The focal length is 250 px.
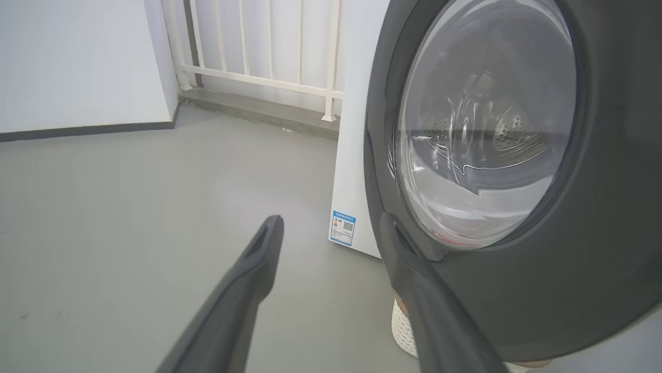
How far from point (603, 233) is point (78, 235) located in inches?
45.46

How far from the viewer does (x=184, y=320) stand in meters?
0.556

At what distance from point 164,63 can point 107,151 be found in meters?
0.661

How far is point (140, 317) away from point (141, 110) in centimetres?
137.3

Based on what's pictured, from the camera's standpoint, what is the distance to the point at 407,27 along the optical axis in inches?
16.46

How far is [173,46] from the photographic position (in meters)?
1.650

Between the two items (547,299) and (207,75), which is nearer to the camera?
(547,299)

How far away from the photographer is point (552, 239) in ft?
0.655

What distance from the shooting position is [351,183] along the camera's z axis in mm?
655

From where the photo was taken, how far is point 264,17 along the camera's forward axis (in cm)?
145.1

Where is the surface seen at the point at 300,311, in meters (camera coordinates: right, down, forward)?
(-0.082, 0.278, 0.624)

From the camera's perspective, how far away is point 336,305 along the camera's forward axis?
64.5 centimetres

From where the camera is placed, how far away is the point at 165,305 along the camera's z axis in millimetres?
600

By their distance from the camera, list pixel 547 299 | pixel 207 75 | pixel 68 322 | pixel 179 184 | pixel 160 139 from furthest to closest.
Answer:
1. pixel 207 75
2. pixel 160 139
3. pixel 179 184
4. pixel 68 322
5. pixel 547 299

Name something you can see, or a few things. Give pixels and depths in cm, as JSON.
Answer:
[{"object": "white railing", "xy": [271, 52], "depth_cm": 153.8}, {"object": "blue label", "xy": [342, 227], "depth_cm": 74.1}, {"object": "white wall", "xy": [77, 62], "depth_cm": 121.9}]

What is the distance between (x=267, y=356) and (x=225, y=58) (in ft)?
5.999

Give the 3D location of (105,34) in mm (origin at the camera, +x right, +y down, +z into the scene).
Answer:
(-1181, -855, 1209)

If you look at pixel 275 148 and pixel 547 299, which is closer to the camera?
pixel 547 299
